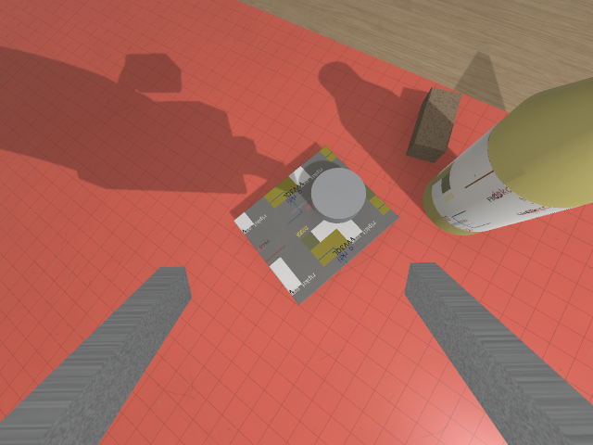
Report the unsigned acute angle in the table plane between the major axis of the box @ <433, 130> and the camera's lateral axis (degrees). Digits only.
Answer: 69
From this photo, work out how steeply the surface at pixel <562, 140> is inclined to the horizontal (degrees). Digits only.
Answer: 60
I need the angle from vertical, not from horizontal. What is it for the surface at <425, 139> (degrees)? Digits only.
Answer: 88
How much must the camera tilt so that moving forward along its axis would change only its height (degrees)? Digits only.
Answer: 14
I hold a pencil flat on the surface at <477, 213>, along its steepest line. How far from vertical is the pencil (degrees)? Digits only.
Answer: 0
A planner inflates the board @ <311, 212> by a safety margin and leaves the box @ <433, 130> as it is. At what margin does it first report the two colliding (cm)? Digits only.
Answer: 4.7
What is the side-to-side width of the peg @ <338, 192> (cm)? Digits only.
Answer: 3.9
